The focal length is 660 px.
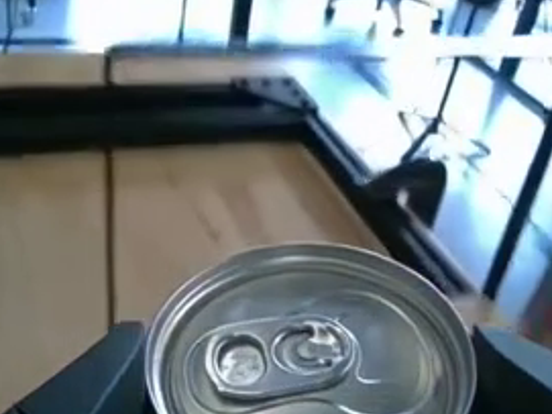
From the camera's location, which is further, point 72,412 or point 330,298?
point 330,298

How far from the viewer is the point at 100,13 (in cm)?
301.1

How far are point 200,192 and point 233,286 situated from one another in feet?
1.197

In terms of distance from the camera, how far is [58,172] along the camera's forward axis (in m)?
0.467

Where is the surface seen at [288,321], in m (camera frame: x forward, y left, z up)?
(0.107, -0.002, -0.019)

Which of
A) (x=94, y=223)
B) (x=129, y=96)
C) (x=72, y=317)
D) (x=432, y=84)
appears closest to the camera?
(x=72, y=317)

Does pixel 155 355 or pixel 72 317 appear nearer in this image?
pixel 155 355

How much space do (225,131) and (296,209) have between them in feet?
0.334

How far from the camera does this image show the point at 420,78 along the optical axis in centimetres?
309.2

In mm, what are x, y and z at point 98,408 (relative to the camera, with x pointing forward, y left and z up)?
(71, 20, -22)

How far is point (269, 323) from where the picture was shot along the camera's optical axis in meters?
0.107

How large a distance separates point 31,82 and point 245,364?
0.507m

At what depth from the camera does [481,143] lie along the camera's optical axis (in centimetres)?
261.7

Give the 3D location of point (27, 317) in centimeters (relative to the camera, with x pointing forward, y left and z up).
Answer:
(34.8, 13.3, -5.9)

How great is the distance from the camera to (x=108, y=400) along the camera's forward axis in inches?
2.91

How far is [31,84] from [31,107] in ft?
0.125

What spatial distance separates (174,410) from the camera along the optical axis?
9.2 cm

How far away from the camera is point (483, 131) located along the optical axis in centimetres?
271.0

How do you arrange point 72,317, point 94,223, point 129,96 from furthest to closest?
point 129,96 > point 94,223 > point 72,317

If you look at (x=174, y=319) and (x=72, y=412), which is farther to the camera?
(x=174, y=319)

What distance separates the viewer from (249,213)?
1.525 ft

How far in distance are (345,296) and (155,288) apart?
0.936 feet

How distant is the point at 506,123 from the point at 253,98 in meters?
2.468
